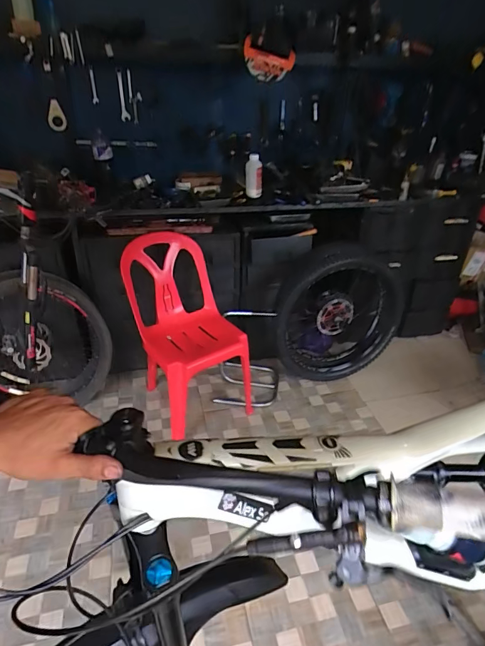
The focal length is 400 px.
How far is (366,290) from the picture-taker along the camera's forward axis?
203.5 centimetres

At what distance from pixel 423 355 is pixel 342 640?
1570 millimetres

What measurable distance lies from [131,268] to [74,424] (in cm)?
138.7

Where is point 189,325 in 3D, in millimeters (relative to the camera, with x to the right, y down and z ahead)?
(-241, 13, 1800)

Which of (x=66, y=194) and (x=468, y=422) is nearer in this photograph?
(x=468, y=422)

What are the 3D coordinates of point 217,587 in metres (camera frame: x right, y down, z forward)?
(-0.041, 0.439, 0.655)

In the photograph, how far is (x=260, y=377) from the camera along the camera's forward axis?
2.079m

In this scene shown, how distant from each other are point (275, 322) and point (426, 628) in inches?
47.60

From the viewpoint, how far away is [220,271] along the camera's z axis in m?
1.872

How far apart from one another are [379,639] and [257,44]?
79.77 inches

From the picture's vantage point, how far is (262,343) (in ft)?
7.099

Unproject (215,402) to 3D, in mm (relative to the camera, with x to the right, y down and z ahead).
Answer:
(-130, 389, 1925)

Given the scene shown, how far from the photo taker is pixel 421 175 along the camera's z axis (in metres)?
2.281

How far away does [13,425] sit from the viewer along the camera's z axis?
15.46 inches

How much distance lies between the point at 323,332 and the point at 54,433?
174.9 centimetres

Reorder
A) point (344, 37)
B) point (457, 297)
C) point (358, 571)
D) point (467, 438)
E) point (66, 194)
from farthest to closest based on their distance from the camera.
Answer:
point (457, 297)
point (344, 37)
point (66, 194)
point (467, 438)
point (358, 571)

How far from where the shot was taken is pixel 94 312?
5.720 ft

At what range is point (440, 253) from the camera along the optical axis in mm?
2165

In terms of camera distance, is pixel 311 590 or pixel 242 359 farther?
pixel 242 359

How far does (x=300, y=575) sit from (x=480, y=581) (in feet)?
2.432

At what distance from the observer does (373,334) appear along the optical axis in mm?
2091

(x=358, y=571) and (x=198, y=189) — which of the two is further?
(x=198, y=189)

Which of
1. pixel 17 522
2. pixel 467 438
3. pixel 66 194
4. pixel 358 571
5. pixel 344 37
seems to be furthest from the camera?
pixel 344 37
